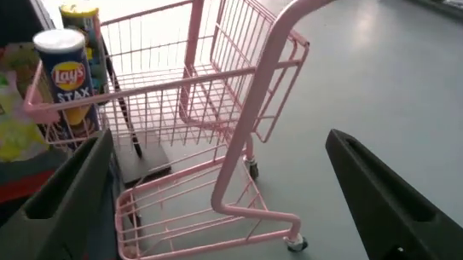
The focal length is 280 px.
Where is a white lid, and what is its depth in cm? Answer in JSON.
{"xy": [56, 41], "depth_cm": 40.1}
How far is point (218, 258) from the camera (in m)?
1.062
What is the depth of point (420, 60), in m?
1.955
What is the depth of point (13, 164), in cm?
65.8
